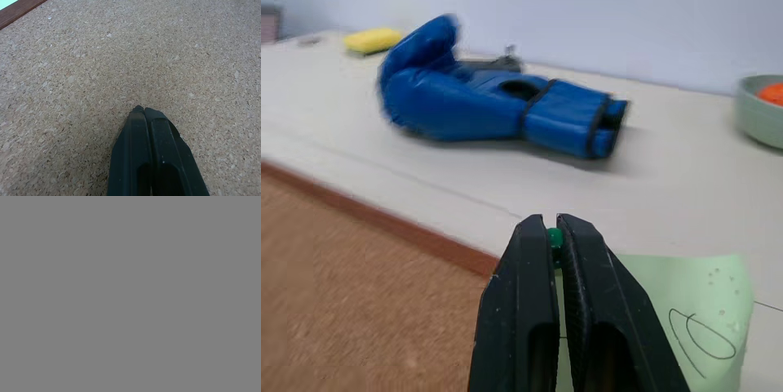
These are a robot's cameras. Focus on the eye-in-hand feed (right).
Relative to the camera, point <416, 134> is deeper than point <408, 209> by 11.1 cm.
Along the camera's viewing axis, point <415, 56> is 33.6 cm out.
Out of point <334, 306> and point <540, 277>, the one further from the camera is point <334, 306>.
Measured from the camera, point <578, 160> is 33.1 cm away.
